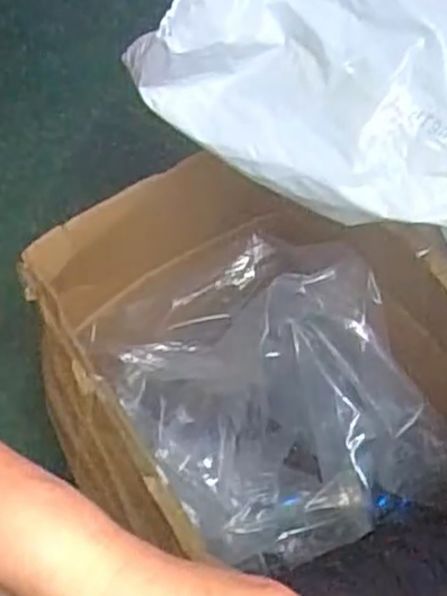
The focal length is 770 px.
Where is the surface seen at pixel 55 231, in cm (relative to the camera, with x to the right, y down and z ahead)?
(-18.3, -7.3, 85.9)

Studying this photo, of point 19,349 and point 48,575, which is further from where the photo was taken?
point 19,349

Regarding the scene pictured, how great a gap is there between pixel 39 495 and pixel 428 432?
2.026ft

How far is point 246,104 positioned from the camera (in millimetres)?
737

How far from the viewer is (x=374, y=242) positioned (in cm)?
101.4

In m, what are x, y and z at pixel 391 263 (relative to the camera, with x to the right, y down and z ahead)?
(0.222, -0.046, 1.012)

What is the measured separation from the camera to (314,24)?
697 mm

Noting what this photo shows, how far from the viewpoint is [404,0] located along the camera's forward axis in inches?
26.02

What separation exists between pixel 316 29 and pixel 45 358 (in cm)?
44.6

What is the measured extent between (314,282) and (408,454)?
22.4cm

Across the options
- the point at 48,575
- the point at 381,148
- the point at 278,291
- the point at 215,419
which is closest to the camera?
the point at 48,575

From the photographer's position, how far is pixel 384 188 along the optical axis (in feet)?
2.309

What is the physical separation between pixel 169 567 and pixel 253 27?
51.5 cm

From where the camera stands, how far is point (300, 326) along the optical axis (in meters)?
0.874

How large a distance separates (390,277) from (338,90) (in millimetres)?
373

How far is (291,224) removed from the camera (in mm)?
1073

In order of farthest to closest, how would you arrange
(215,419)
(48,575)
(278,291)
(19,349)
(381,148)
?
1. (19,349)
2. (215,419)
3. (278,291)
4. (381,148)
5. (48,575)

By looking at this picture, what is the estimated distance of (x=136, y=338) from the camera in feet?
3.068

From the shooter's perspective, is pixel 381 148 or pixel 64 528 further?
pixel 381 148

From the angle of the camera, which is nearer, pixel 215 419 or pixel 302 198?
pixel 302 198

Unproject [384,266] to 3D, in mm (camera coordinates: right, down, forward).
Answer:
(215, -42, 1024)

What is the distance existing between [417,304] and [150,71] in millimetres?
501

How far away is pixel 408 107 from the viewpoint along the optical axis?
674 millimetres
